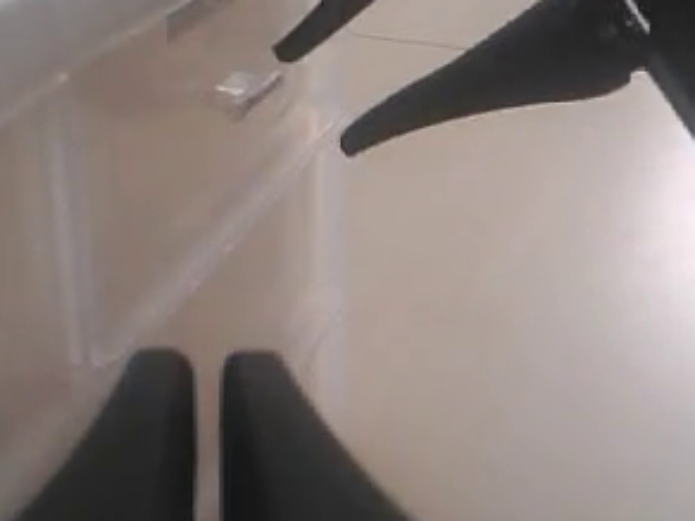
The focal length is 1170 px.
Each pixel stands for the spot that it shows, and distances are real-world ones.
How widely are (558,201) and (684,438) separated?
0.20 meters

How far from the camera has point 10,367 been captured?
0.23 meters

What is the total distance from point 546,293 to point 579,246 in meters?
0.05

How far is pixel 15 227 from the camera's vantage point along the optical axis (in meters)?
0.22

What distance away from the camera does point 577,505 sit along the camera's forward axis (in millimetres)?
430

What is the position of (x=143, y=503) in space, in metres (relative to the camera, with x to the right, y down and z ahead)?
(-0.015, 0.017, 0.085)

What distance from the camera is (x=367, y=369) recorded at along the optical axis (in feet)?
1.65

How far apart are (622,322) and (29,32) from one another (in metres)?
0.38

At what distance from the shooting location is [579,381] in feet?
1.62

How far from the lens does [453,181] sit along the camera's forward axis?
2.172 ft

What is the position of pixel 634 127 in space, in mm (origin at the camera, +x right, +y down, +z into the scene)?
(170, -81, 721)

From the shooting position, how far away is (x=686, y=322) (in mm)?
532

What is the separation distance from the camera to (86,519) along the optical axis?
0.268ft

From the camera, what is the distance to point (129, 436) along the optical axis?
0.314 feet

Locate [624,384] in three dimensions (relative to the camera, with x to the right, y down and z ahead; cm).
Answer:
(10.9, 4.8, 49.2)
